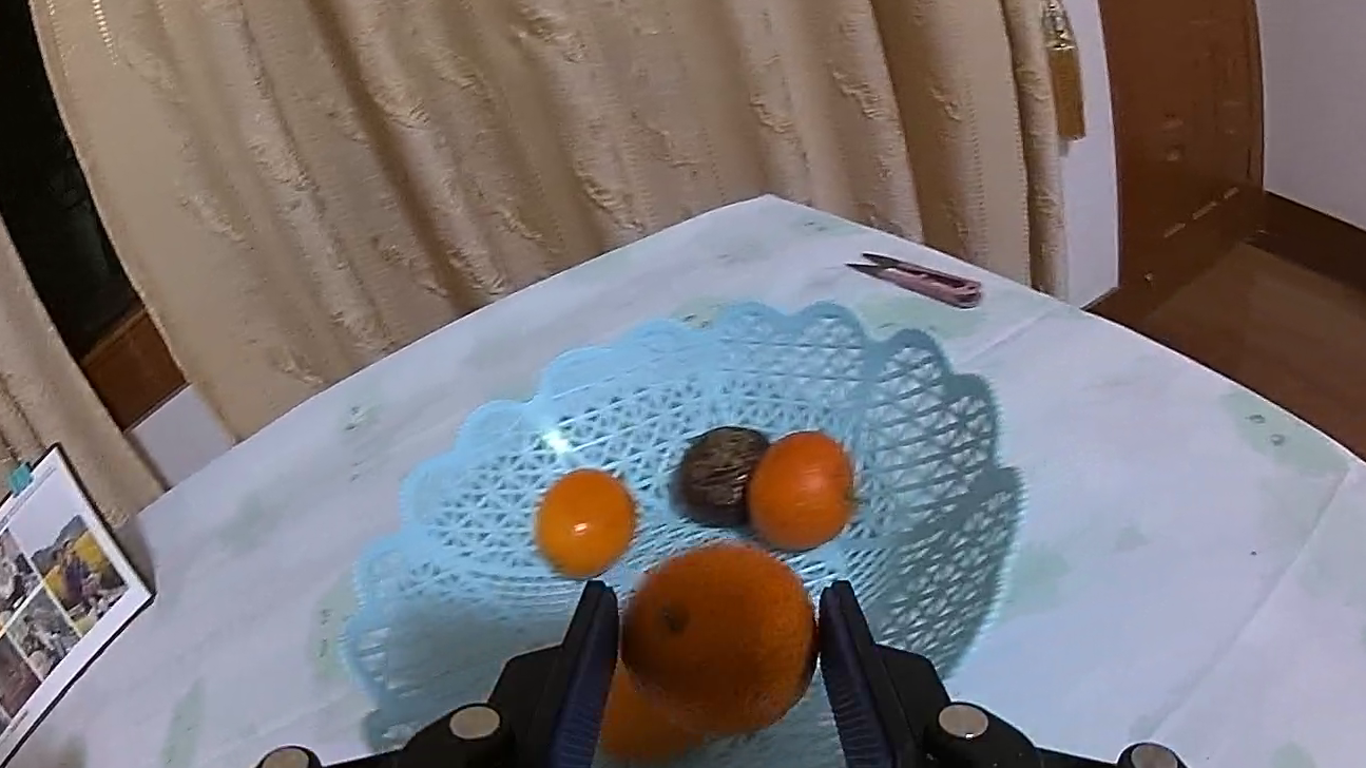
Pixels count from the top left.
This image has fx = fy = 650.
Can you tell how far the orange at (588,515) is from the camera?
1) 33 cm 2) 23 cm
2) 23 cm
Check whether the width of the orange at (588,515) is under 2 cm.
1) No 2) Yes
1) No
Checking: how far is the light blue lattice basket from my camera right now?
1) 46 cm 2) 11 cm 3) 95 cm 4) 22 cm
4) 22 cm
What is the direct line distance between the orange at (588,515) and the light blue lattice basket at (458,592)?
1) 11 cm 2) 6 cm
2) 6 cm
